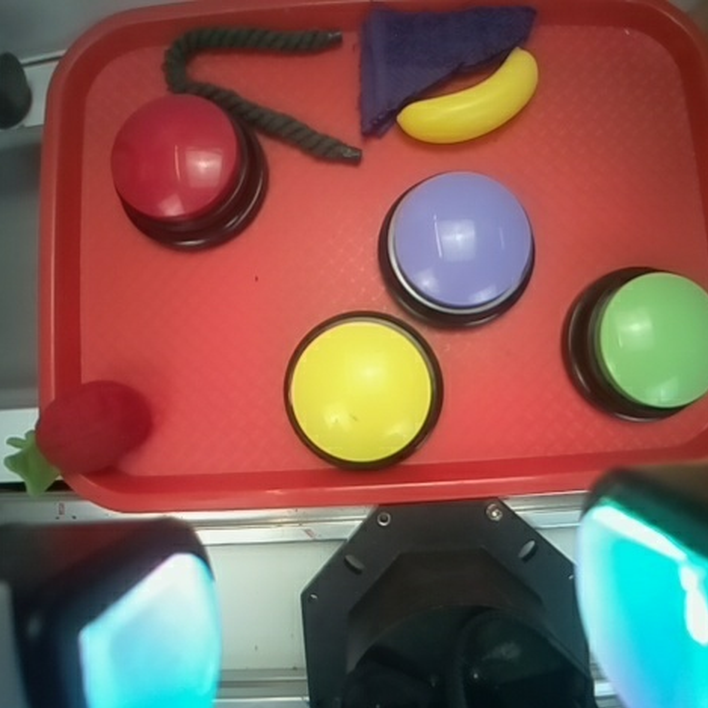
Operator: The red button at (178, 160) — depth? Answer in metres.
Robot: 0.272 metres
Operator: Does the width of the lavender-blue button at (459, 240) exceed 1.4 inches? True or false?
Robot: True
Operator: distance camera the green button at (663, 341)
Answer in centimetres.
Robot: 25.8 centimetres
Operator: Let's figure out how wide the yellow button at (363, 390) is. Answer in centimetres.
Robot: 8.4 centimetres
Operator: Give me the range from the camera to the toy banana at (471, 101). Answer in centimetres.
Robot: 28.3 centimetres
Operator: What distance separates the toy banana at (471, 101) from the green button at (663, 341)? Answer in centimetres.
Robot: 17.3 centimetres
